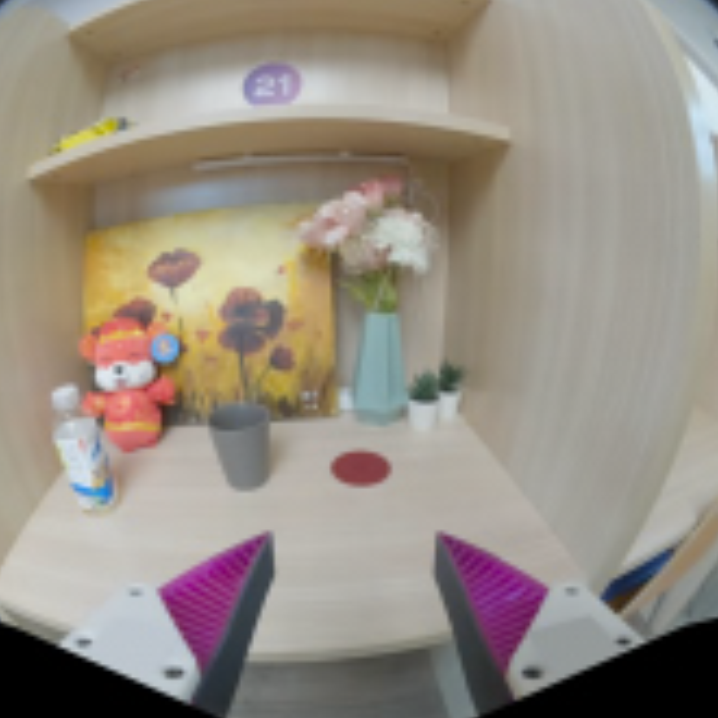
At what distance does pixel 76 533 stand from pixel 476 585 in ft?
1.715

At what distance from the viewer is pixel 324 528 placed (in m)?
0.434

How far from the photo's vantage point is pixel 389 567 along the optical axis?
1.226ft

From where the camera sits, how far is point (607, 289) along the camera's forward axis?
0.329m

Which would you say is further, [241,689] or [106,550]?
[241,689]

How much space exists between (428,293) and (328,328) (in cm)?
23.9

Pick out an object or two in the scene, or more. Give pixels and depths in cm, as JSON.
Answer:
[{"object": "dark grey cup", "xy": [241, 446], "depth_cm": 46.5}, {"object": "red coaster", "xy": [363, 467], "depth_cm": 56.2}, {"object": "pale wooden desk nook", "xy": [298, 559], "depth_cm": 38.2}, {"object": "small white bottle", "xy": [71, 450], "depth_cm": 37.0}]

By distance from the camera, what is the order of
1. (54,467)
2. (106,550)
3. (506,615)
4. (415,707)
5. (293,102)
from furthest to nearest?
(415,707)
(293,102)
(54,467)
(106,550)
(506,615)

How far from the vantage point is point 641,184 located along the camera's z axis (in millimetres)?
250

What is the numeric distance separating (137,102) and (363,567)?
0.927 m

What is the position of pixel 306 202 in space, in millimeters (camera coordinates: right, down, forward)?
(-98, -304, 687)

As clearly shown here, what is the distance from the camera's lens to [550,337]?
1.440ft

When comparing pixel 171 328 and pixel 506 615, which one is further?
pixel 171 328

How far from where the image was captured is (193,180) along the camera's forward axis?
0.637 m

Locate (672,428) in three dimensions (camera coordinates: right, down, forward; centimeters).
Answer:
(28.3, 5.4, 24.8)

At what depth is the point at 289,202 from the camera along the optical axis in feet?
2.240

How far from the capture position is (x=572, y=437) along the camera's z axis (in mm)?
394

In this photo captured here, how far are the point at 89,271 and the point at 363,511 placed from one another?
675 mm
